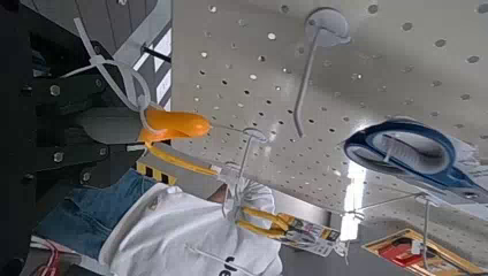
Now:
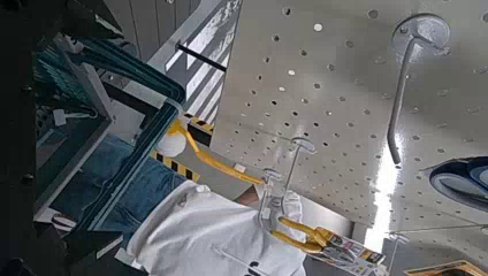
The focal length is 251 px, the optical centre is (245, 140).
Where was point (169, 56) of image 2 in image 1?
[136, 60]
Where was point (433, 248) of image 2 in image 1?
[384, 222]
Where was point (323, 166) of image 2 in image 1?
[276, 154]
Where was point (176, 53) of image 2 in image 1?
[142, 56]
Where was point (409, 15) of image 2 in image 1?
[313, 9]
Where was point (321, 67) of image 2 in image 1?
[253, 59]
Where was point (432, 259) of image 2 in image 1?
[385, 232]
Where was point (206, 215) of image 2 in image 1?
[179, 216]
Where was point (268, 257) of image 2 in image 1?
[244, 250]
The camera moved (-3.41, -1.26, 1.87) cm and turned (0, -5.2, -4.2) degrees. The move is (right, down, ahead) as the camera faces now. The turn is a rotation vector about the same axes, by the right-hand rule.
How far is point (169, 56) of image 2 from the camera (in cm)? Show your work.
In image 1: (136, 60)
Lens distortion: small
Corrected for the turn = (136, 60) rotated by (0, 5.2, 4.2) degrees = (168, 56)
Disparity in x = 168 - 169 = -1 px, too small to triangulate
Depth ≈ 242.0 cm
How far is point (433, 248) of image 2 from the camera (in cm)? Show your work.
In image 1: (384, 222)
Lens distortion: small
Corrected for the turn = (384, 222) rotated by (0, 5.2, 4.2) degrees = (408, 238)
Disparity in x = 408 - 433 = -25 px
Pixels from centre = 408 - 245 = 163 px
Depth = (focal length · move right - pixels from centre · move ahead) / disparity = (251 · (-3.41) - 163 · 1.87) / (-25) = (-855.91 - 304.81) / (-25) = -1160.72 / (-25) = 46.4 cm
